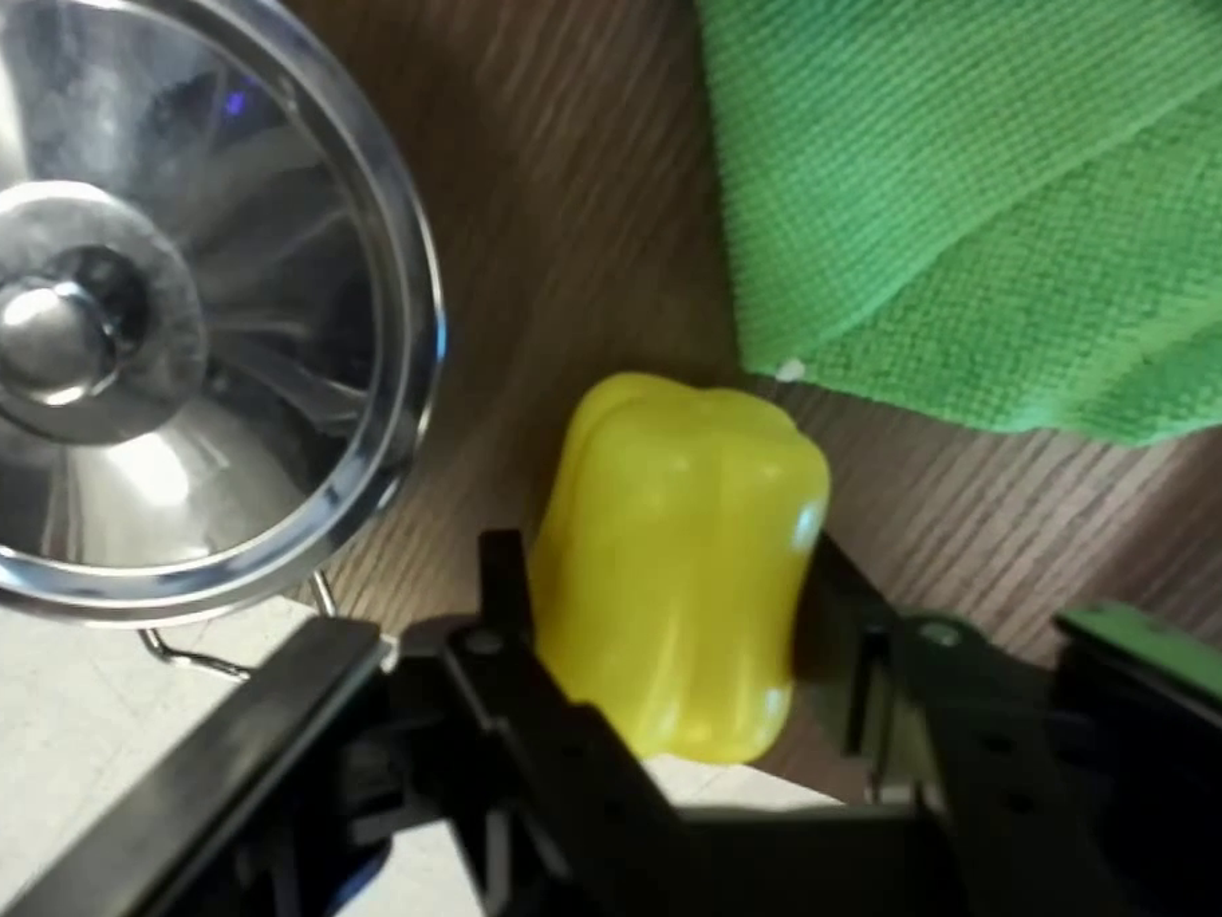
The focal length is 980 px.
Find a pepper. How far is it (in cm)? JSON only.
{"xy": [678, 563], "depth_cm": 14.3}
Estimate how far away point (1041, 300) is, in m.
0.14
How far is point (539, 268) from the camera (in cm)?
15.5
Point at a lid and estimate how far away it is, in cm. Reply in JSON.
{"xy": [67, 133], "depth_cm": 11.9}
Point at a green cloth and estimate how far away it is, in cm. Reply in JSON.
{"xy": [980, 203], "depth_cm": 13.7}
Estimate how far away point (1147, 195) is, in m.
0.14
